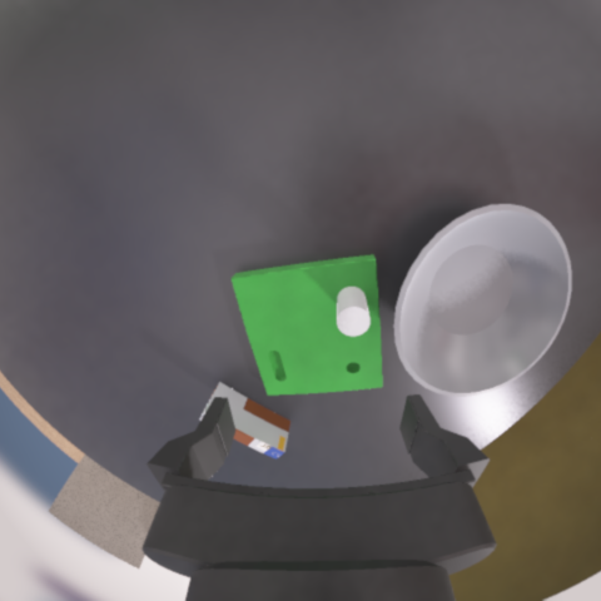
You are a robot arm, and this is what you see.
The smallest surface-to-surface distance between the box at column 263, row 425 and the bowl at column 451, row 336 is 11 centimeters.
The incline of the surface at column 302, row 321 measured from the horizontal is 0 degrees.
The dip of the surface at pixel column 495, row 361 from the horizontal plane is 55 degrees.
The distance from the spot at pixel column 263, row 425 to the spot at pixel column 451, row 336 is 15 centimeters.
